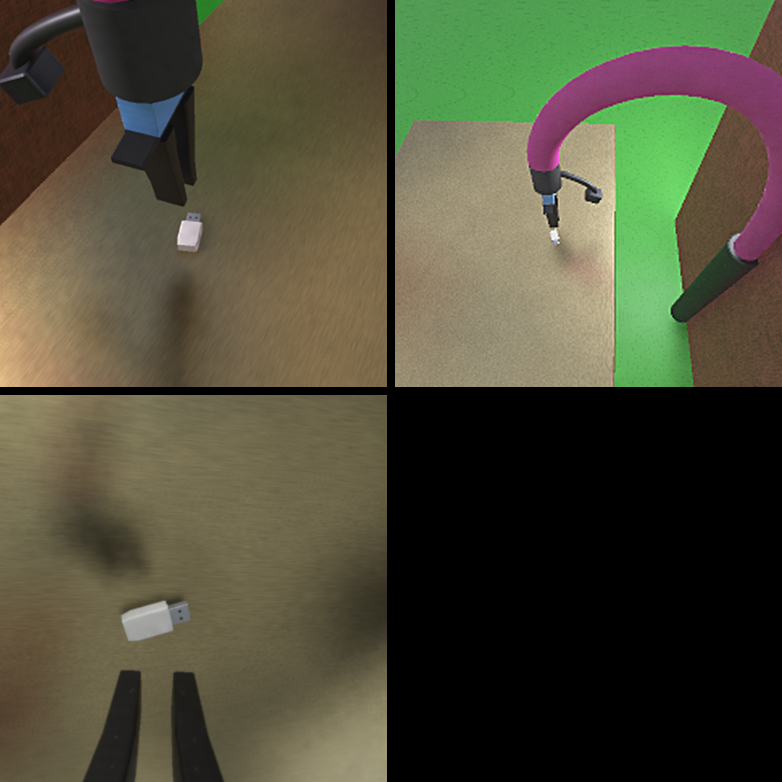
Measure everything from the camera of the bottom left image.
Question: Along the gripper's axis, how far is the USB stick ahead of the jaws (inches)? Answer in JSON.
Answer: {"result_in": 2.2}

Question: What's the lateral misalignment of the USB stick relative to the jaws (inches)? Answer in JSON. Use signs: + is right.
Answer: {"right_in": -0.1}

